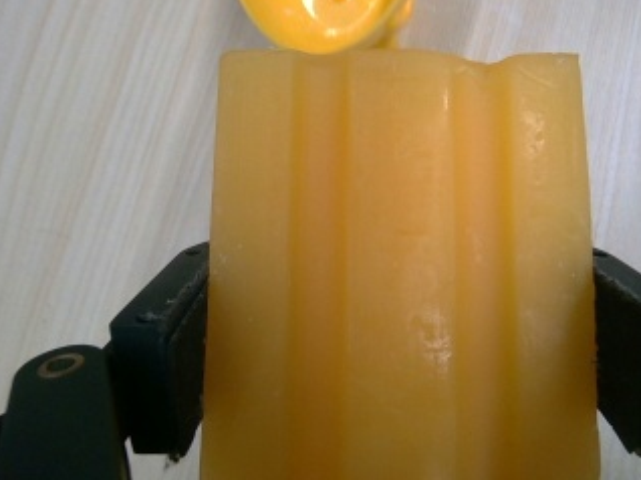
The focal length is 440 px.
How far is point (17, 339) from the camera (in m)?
0.21
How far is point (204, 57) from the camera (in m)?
0.21
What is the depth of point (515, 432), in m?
0.07
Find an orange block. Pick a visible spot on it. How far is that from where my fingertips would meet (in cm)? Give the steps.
Where the fingertips would meet: pixel (388, 267), depth ≈ 11.4 cm
Orange block: pixel (398, 269), depth ≈ 7.5 cm
Ahead = object depth - fingertip depth = 7.5 - 11.4 = -3.9 cm
Right of the fingertips ≈ -0.2 cm
Down from the fingertips ≈ -0.2 cm
Total distance = √(ahead² + right² + down²) = √((-3.9)² + (-0.2)² + (-0.2)²) = 3.9 cm
